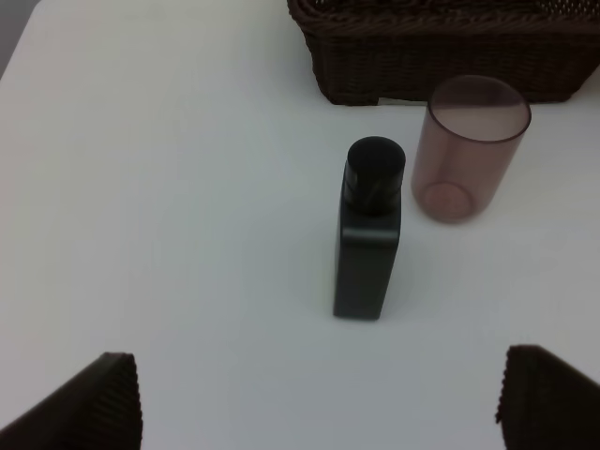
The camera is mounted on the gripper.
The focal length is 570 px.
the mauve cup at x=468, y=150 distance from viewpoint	14.4 inches
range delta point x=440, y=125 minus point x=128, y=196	-3.1 inches
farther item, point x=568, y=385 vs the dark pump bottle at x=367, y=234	the dark pump bottle at x=367, y=234
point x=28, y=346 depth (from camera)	14.6 inches
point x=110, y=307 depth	15.3 inches
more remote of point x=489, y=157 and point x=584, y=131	point x=584, y=131
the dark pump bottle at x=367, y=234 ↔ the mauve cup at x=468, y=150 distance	4.0 inches
